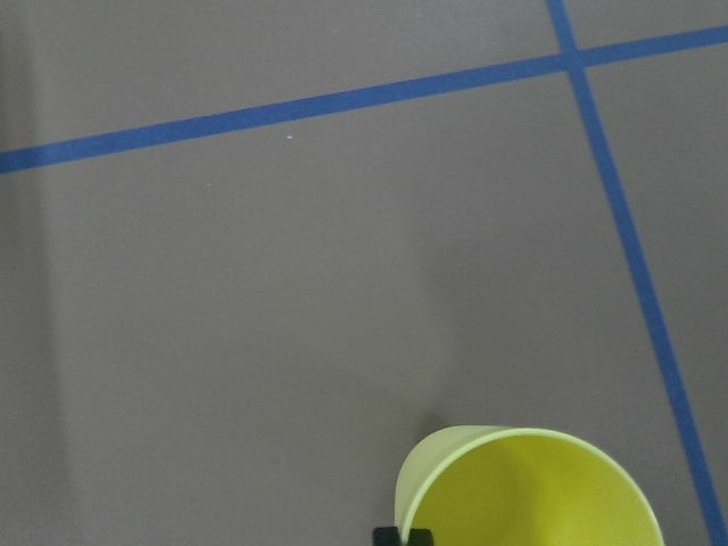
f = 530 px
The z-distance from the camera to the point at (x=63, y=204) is 0.246 m.
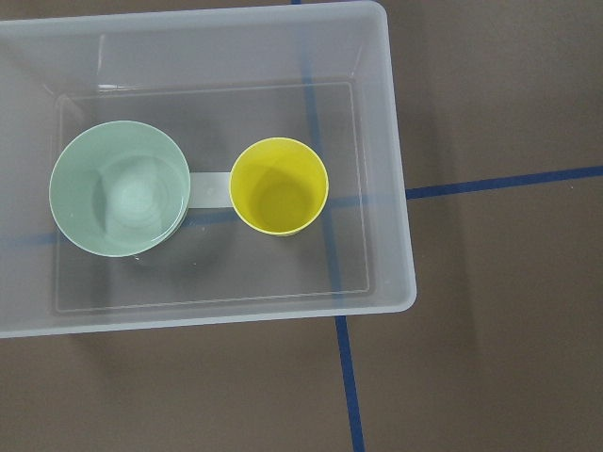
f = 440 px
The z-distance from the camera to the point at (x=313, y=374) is 0.394 m.
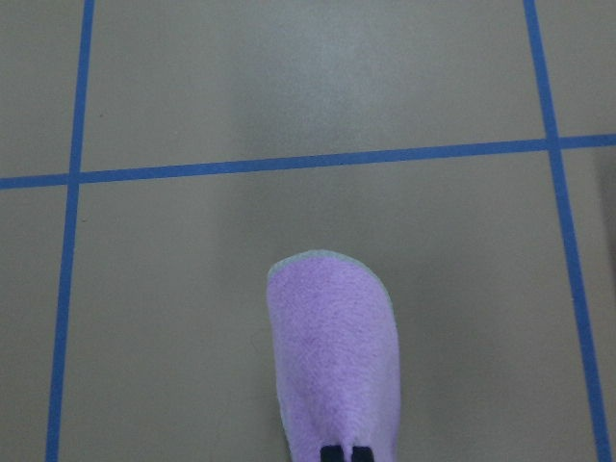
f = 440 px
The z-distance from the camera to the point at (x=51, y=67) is 0.405 m.
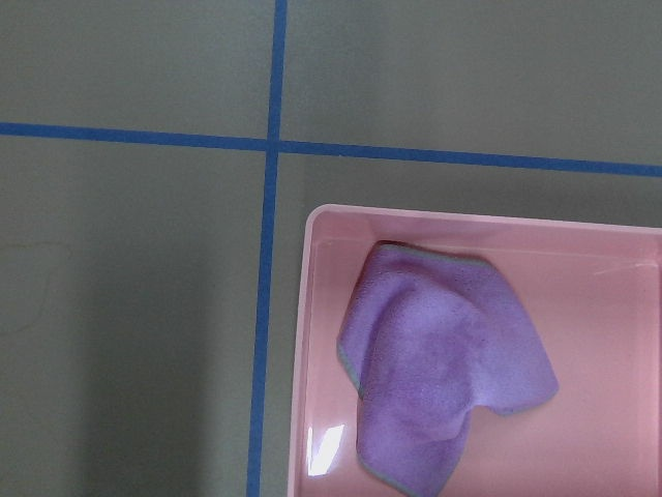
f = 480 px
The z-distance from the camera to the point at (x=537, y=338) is 0.374 m.
